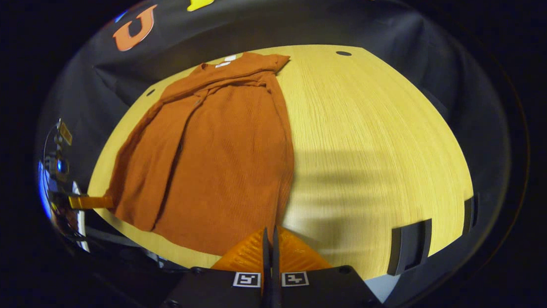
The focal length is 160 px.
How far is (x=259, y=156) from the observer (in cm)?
21.5

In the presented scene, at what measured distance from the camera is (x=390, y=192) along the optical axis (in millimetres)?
154

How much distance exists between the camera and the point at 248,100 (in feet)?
0.978

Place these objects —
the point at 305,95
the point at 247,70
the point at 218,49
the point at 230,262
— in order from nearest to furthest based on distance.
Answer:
the point at 230,262
the point at 305,95
the point at 247,70
the point at 218,49

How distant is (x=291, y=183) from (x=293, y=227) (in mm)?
59

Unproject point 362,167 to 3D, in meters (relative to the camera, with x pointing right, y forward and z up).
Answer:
(0.116, 0.182, -0.018)

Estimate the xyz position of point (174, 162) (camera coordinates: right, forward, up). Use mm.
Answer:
(-167, 231, -15)

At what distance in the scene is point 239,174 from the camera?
20.3cm

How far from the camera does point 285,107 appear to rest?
266 mm

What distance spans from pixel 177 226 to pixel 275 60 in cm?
46.6

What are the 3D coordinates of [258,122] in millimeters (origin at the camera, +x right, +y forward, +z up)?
(-25, 254, 58)

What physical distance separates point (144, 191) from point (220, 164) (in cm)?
16.5

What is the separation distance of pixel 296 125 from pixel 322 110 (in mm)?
59

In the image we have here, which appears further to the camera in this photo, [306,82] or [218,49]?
[218,49]

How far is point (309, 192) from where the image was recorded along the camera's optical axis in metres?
0.178

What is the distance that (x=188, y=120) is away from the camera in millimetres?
288

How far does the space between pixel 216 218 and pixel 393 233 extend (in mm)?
219

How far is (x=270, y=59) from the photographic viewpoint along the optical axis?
0.364 meters

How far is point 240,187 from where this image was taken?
0.192 m

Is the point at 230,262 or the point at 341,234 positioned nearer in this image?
the point at 230,262

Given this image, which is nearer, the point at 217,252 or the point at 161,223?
the point at 217,252

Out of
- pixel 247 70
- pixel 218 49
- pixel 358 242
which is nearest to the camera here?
pixel 358 242

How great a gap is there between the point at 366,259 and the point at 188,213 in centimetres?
23.3
